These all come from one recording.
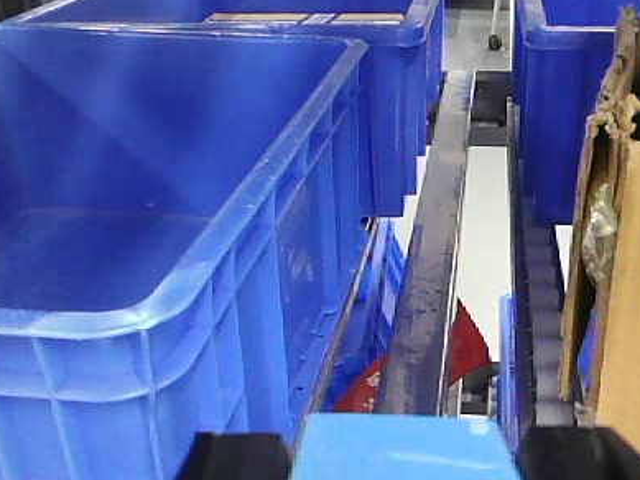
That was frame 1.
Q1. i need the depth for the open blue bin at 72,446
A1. around 11.5 inches

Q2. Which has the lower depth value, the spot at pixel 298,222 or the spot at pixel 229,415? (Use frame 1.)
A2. the spot at pixel 229,415

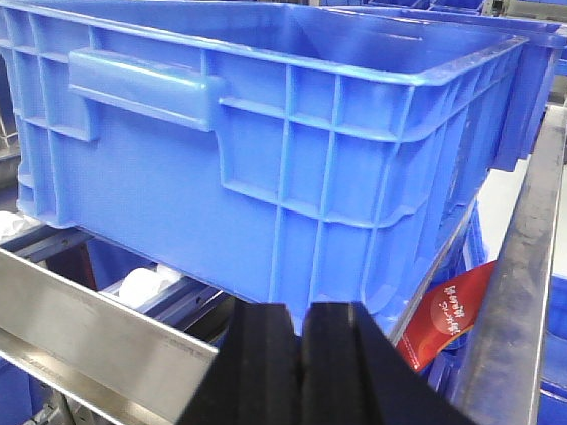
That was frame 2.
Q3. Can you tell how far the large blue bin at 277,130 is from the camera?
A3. around 10.0 inches

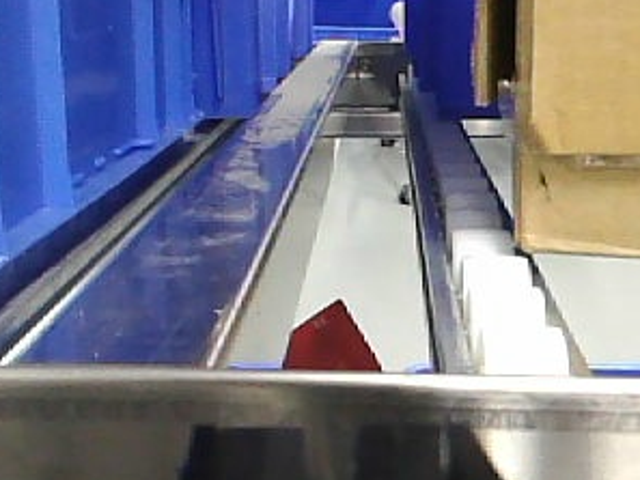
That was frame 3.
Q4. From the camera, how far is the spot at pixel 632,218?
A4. around 13.4 inches

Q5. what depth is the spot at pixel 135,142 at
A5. around 20.1 inches

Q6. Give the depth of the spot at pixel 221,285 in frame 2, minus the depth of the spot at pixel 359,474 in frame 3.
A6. 8.9 inches

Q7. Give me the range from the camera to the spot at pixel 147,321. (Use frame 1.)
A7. around 10.4 inches

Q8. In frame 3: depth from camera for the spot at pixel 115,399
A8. around 7.4 inches

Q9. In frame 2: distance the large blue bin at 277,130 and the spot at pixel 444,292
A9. around 26.8 inches

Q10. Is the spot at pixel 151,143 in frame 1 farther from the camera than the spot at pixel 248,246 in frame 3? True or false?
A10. true

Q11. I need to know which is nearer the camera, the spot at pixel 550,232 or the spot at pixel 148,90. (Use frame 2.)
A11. the spot at pixel 148,90

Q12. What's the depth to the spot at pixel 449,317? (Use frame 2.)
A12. around 33.6 inches

